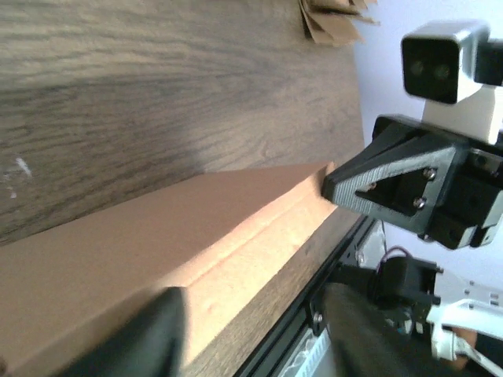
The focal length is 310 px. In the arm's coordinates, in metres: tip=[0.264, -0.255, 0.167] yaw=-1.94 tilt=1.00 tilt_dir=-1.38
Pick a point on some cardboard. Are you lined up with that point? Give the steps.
Cardboard: pixel (214, 235)
Where the gripper would land if lowered straight down: (200, 289)
Gap right in the picture ≈ 0.014 m
Gap up in the picture ≈ 0.018 m
Picture right, in the arm's axes = (cos(yaw), sin(yaw)) = (cos(-1.94), sin(-1.94)) = (-0.361, -0.933)
Picture up, in the arm's axes = (-sin(yaw), cos(yaw)) = (0.933, -0.361)
Move = gap right * picture right + gap up * picture up = 0.014 * (-0.361, -0.933) + 0.018 * (0.933, -0.361) = (0.012, -0.020) m
Target = tip + move = (0.264, -0.255) + (0.012, -0.020) = (0.276, -0.275) m
Distance to move = sqrt(0.012^2 + (-0.020)^2) = 0.023 m
Lined up (within 0.02 m)? 0.023 >= 0.02, so no
